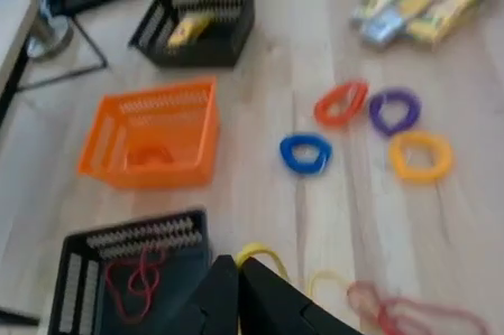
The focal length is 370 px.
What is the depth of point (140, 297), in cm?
37.0
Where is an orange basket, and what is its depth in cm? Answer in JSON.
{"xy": [148, 150], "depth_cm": 45.5}
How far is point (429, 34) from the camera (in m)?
0.36
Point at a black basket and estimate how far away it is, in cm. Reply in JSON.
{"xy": [213, 50], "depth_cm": 45.4}
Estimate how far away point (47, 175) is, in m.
0.52
